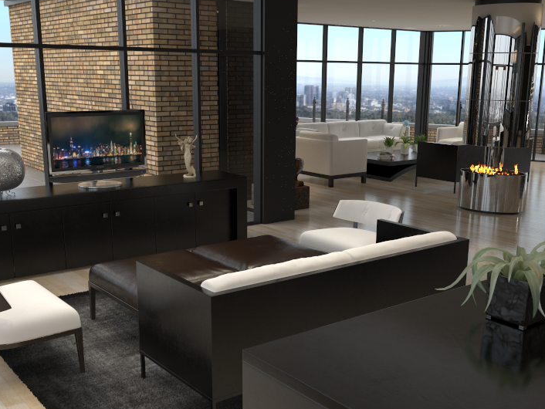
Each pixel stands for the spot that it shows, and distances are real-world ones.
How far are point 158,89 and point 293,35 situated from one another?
1863 millimetres

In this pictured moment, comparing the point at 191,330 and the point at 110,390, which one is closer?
the point at 191,330

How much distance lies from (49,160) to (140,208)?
0.94m

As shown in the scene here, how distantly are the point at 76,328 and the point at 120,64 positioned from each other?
372 centimetres

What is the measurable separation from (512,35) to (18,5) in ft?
19.0

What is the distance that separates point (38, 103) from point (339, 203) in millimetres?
3027

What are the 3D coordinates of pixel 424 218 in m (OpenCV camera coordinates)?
(1.96, 0.19, 8.78)

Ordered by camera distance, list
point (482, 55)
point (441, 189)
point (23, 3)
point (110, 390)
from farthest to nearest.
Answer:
point (441, 189)
point (482, 55)
point (23, 3)
point (110, 390)

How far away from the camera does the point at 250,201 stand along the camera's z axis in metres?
8.33

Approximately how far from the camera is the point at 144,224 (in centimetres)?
671

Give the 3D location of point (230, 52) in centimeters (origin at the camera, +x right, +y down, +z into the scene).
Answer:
(-47, -170, 778)

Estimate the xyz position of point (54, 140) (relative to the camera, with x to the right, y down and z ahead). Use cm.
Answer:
(-198, -58, 627)

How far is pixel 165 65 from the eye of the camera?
290 inches

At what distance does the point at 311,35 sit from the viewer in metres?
13.6

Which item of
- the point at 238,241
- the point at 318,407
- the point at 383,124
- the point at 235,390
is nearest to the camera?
the point at 318,407

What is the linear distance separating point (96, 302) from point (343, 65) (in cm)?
995

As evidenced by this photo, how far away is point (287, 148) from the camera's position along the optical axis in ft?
27.7

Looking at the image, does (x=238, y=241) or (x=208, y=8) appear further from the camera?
(x=208, y=8)

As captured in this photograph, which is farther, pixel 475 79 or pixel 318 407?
pixel 475 79

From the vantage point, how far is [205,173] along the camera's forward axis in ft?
24.5

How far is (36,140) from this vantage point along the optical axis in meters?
6.66

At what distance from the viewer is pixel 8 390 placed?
3927 millimetres

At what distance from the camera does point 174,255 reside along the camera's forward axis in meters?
5.10
